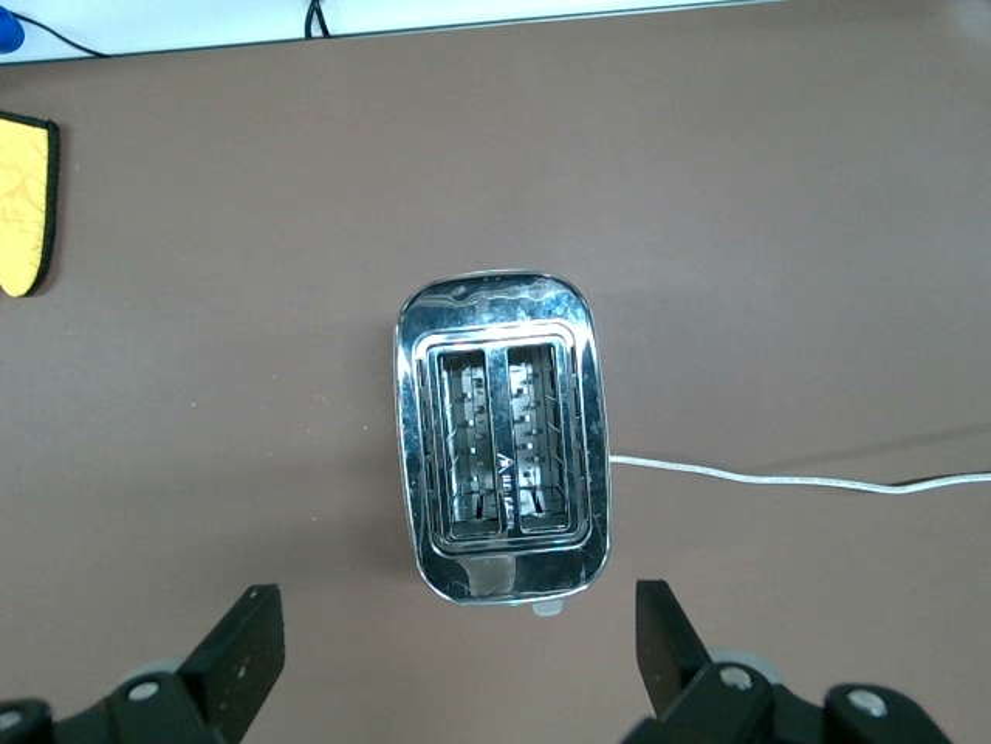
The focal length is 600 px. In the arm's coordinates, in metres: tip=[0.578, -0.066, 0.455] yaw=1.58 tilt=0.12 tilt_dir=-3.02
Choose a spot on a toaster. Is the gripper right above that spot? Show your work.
Toaster: pixel (499, 434)
Spot straight below the gripper: (488, 449)
Offset right in the picture ≈ 0.009 m
Offset up in the picture ≈ 0.016 m
Picture right, in the arm's axes = (cos(yaw), sin(yaw)) = (cos(1.58), sin(1.58)) = (-0.009, 1.000)
Picture up, in the arm's axes = (-sin(yaw), cos(yaw)) = (-1.000, -0.009)
Move = offset right × picture right + offset up × picture up = 0.009 × (-0.009, 1.000) + 0.016 × (-1.000, -0.009) = (-0.016, 0.009) m
New position = tip + move = (0.578, -0.066) + (-0.016, 0.009) = (0.562, -0.057) m
Distance to move = √((-0.016)² + 0.009²) = 0.018 m
Lined up (within 0.02 m)? 0.018 < 0.02, so yes
